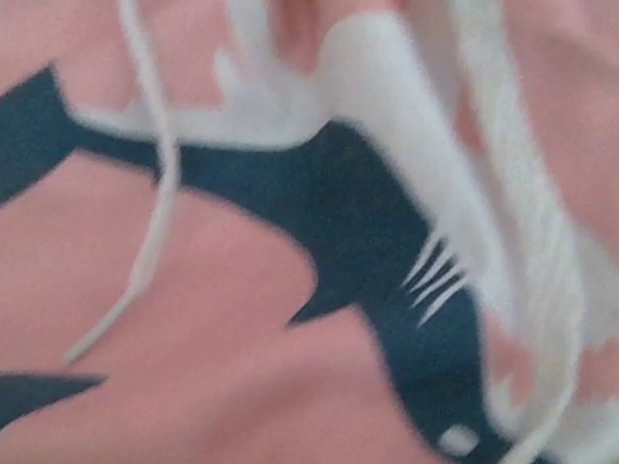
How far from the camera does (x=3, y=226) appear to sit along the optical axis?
0.100 metres

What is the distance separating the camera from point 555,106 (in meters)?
0.097

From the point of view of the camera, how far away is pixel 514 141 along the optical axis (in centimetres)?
9.3

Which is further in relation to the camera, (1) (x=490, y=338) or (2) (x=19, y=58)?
(2) (x=19, y=58)

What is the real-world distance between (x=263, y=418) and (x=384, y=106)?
4.8 cm

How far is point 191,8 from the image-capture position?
11.0 centimetres

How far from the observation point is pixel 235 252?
3.92 inches

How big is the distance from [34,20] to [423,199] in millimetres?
83

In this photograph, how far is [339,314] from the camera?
0.086 metres

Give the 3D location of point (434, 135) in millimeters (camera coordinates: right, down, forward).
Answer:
(17, -13, 93)

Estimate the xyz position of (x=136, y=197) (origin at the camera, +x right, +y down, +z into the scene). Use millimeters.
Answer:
(-29, -6, 103)

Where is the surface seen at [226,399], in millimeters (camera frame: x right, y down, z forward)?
(-11, 22, 80)

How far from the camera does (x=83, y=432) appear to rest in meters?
0.078

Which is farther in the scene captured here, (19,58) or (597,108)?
(19,58)

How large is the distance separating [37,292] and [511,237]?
70mm

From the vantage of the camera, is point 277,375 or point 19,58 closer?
point 277,375

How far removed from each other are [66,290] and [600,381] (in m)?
0.076

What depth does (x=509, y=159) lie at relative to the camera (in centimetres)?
9.1

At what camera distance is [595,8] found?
0.487 feet
